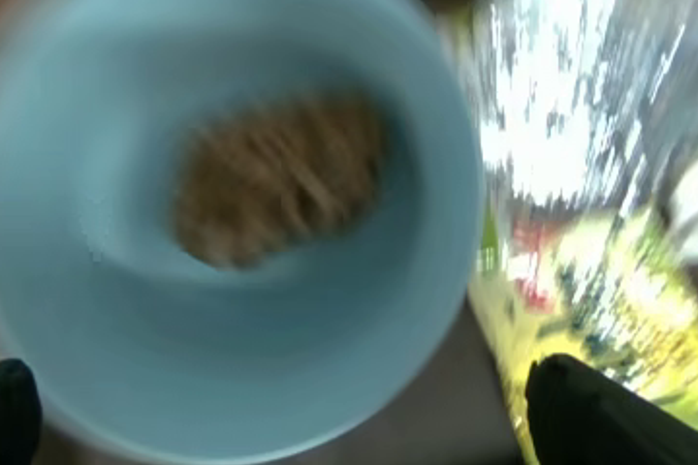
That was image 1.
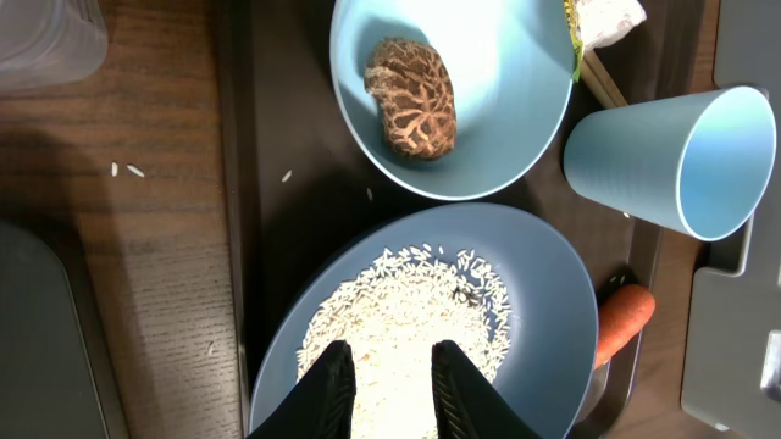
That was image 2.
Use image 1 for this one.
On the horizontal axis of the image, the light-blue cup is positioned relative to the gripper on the left.
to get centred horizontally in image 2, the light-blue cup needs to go left.
